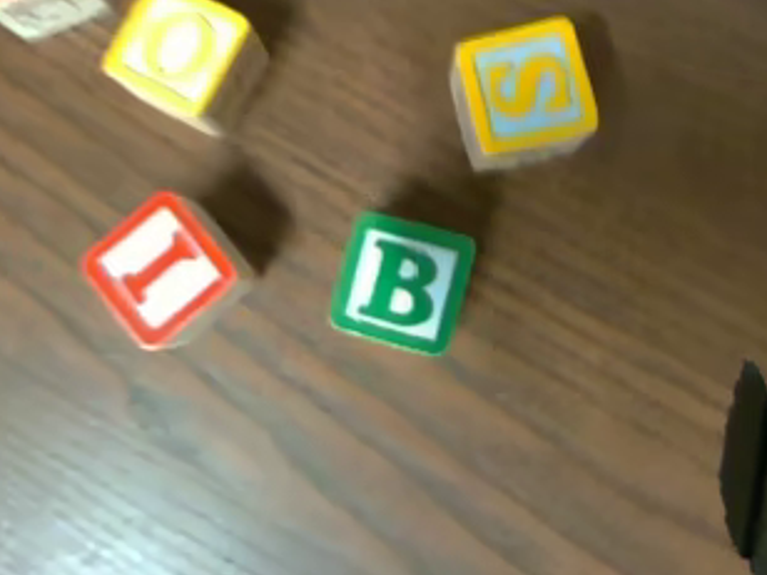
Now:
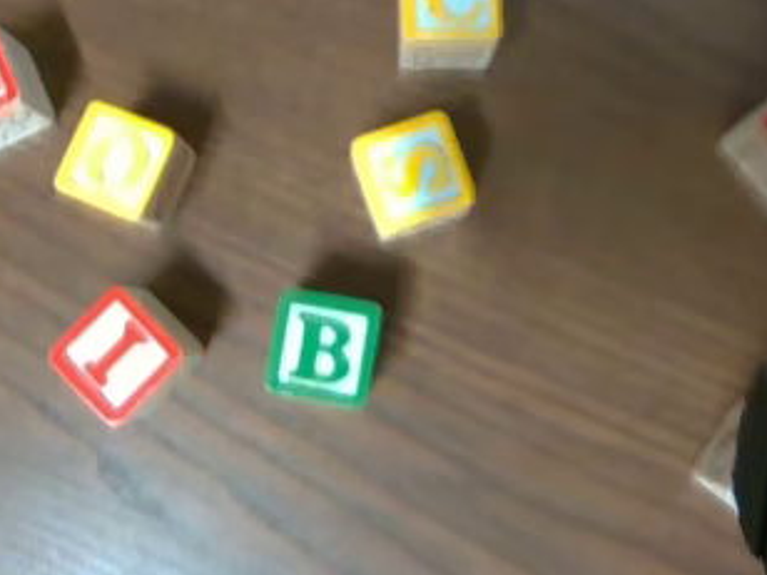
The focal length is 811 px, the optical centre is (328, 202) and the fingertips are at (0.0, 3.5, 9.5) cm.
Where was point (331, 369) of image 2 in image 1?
[408, 309]
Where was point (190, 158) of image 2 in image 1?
[261, 57]
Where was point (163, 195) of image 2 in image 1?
[226, 94]
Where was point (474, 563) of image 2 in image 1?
[550, 554]
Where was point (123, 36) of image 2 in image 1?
out of view
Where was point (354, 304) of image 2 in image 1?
[443, 237]
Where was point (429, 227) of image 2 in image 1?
[532, 160]
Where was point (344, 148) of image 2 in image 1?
[443, 56]
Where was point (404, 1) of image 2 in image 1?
out of view
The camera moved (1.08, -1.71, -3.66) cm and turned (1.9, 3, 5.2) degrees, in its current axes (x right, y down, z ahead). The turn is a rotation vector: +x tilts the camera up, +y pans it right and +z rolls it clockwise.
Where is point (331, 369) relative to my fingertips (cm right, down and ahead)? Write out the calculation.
Match in image 1: (408, 309)
Lens distortion: small
Corrected for the turn = (408, 309) rotated by (-1.9, -3, -5.2) degrees = (376, 330)
Parallax in x = 376 - 331 = 45 px
Pixels from centre = 376 - 328 = 48 px
Depth = (focal length * move right - pixels from centre * move ahead) / parallax = (811 * 1.08 - 48 * (-3.66)) / 45 = (875.88 - (-175.68)) / 45 = 1051.56 / 45 = 23.4 cm
Right of the camera = (x - centre x) * depth / focal length = (331 - 328) * 23.4 / 811 = 0.1 cm
Down from the camera = (y - centre y) * depth / focal length = (369 - 202) * 23.4 / 811 = 4.8 cm
From the fingertips = (right, down, depth) - fingertips = (0.1, 4.8, 23.4) - (0.0, 3.5, 9.5) = (0.1, 1.3, 13.9) cm
Is that point where the fingertips would close? no
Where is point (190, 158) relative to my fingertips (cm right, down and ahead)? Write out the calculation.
Match in image 1: (261, 57)
Lens distortion: small
Corrected for the turn = (261, 57) rotated by (-1.9, -3, -5.2) degrees = (207, 92)
Parallax in y = 92 - 158 = -66 px
Pixels from centre = 92 - 202 = -110 px
Depth = (focal length * move down - pixels from centre * move ahead) / parallax = (811 * (-1.71) - (-110) * (-3.66)) / (-66) = (-1386.81 - 402.6) / (-66) = -1789.41 / (-66) = 27.1 cm
Right of the camera = (x - centre x) * depth / focal length = (190 - 328) * 27.1 / 811 = -4.6 cm
Down from the camera = (y - centre y) * depth / focal length = (158 - 202) * 27.1 / 811 = -1.5 cm
From the fingertips = (right, down, depth) - fingertips = (-4.6, -1.5, 27.1) - (0.0, 3.5, 9.5) = (-4.6, -5.0, 17.6) cm
Is that point where the fingertips would close? no
